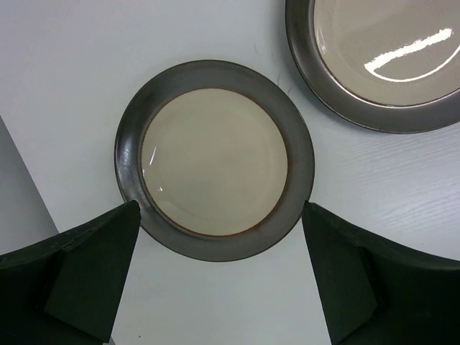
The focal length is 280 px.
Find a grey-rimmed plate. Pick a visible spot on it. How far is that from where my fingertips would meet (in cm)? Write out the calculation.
Where the fingertips would meet: pixel (219, 207), depth ≈ 14.9 cm
Grey-rimmed plate: pixel (184, 78), depth ≈ 29.3 cm
Forward = object depth - fingertip depth = 29.3 - 14.9 = 14.4 cm
Right of the fingertips ≈ -4.4 cm
Down from the fingertips ≈ -11.7 cm
Total distance = sqrt(forward^2 + right^2 + down^2) = sqrt(14.4^2 + (-4.4)^2 + (-11.7)^2) = 19.1 cm
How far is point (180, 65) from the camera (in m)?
0.288
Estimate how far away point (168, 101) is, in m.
0.310
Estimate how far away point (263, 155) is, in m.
0.320
